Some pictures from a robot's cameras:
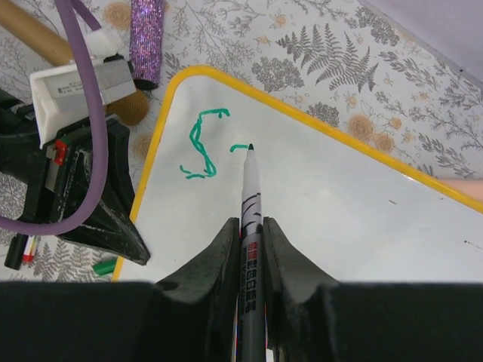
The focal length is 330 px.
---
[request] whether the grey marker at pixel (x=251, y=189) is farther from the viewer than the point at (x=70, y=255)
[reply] nope
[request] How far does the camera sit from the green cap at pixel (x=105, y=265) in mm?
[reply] about 371mm
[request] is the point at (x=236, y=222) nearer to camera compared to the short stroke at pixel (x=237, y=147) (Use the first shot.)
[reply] yep
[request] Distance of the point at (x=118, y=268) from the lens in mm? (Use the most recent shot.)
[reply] about 324mm
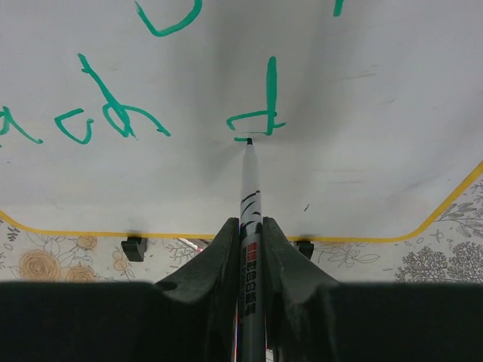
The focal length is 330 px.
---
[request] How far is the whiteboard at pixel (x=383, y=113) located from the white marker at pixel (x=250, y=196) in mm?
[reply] about 81mm
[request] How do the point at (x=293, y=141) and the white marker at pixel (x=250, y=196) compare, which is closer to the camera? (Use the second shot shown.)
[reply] the white marker at pixel (x=250, y=196)
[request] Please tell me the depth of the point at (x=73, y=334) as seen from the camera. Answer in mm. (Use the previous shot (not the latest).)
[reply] about 31mm
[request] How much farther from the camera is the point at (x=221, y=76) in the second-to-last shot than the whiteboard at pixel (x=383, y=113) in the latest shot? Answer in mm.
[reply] 50mm
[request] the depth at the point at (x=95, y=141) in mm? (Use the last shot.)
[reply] about 192mm
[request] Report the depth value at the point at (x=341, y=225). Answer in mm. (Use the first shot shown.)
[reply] about 248mm
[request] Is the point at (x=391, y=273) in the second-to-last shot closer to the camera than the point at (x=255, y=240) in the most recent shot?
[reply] nope
